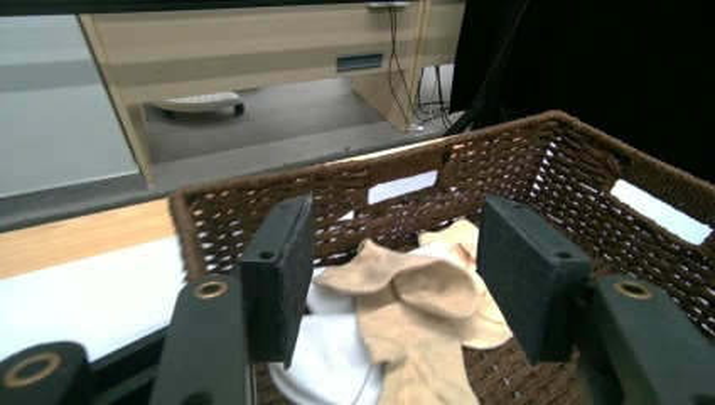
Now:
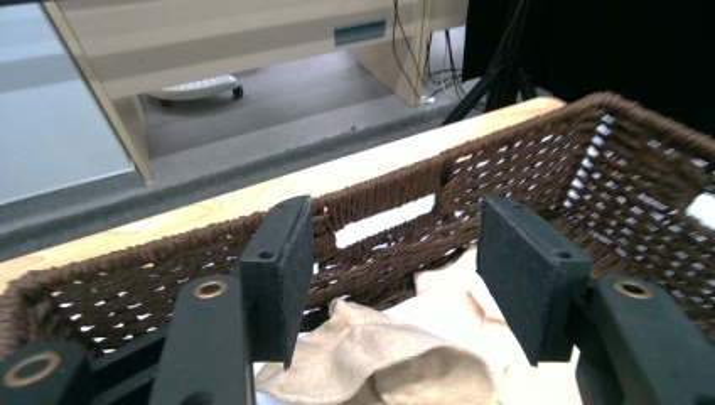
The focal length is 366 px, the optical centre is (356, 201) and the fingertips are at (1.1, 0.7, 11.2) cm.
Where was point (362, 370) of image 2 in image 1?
[388, 274]
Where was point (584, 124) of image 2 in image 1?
[543, 131]
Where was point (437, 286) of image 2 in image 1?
[435, 242]
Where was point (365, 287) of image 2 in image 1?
[383, 236]
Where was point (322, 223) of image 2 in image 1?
[362, 179]
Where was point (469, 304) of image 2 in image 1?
[459, 253]
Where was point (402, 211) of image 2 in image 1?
[414, 181]
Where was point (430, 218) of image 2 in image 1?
[433, 189]
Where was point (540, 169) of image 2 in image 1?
[512, 162]
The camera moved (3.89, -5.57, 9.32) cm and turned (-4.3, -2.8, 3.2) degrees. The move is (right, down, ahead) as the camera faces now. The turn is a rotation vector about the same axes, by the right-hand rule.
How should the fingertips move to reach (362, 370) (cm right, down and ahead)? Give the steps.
Match in image 1: (388, 274)
Lens distortion: small
Without the rotation = (388, 274) rotated by (4.3, 2.8, -3.2) degrees = (409, 244)
Shift in y = 244 − 370 = -126 px
Pixels from centre = 244 − 201 = 43 px
Depth = (focal length × move down − pixels from centre × move ahead) / shift = (366 × (-5.57) − 43 × 9.32) / (-126) = (-2038.62 − 400.76) / (-126) = -2439.38 / (-126) = 19.4 cm
Right of the camera = (x − centre x) × depth / focal length = (362 − 356) × 19.4 / 366 = 0.3 cm
Down from the camera = (y − centre y) × depth / focal length = (370 − 201) × 19.4 / 366 = 9.0 cm
From the fingertips = (right, down, depth) − fingertips = (0.3, 9.0, 19.4) − (1.1, 0.7, 11.2) = (-0.8, 8.3, 8.2) cm
Between the fingers? no
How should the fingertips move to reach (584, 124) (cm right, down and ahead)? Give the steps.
Match in image 1: (543, 131)
Lens distortion: small
Without the rotation = (543, 131) rotated by (4.3, 2.8, -3.2) degrees = (565, 88)
Shift in y = 88 − 124 = -36 px
Pixels from centre = 88 − 201 = -113 px
Depth = (focal length × move down − pixels from centre × move ahead) / shift = (366 × (-5.57) − (-113) × 9.32) / (-36) = (-2038.62 − (-1053.16)) / (-36) = -985.46 / (-36) = 27.4 cm
Right of the camera ≈ 17.2 cm
Down from the camera ≈ -5.9 cm
From the fingertips = (right, down, depth) − fingertips = (17.2, -5.9, 27.4) − (1.1, 0.7, 11.2) = (16.1, -6.6, 16.2) cm
Between the fingers? no
